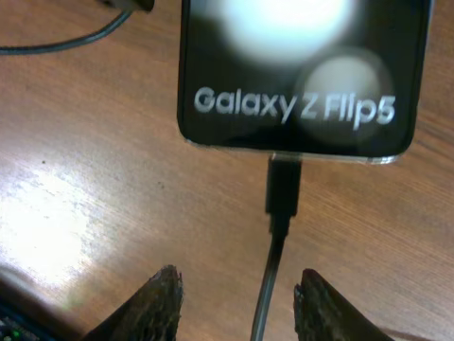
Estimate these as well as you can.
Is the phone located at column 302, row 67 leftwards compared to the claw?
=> No
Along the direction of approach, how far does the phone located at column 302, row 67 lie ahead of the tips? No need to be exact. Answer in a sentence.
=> Depth-wise, along the approach, the phone located at column 302, row 67 lies in front of the fingers by 0.02 m.
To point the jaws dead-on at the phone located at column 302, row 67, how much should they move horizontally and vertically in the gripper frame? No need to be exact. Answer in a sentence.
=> Aligning the claw with the phone located at column 302, row 67 in the end effector's frame takes 0.02 m right and 0.06 m up.
